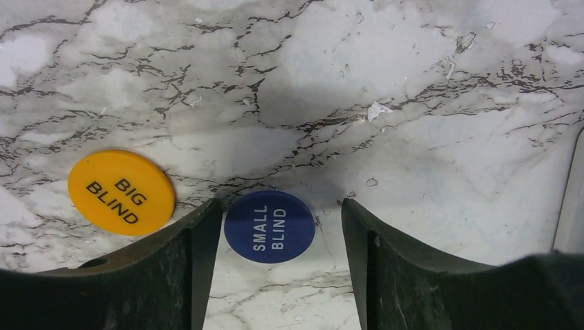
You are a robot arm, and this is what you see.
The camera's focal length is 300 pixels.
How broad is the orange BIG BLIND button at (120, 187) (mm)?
49 millimetres.
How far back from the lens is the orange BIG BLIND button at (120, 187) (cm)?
14.1 centimetres.
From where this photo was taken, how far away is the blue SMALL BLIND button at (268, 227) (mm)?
156 millimetres.
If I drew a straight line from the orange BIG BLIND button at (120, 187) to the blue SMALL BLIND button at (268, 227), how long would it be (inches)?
2.9 inches.
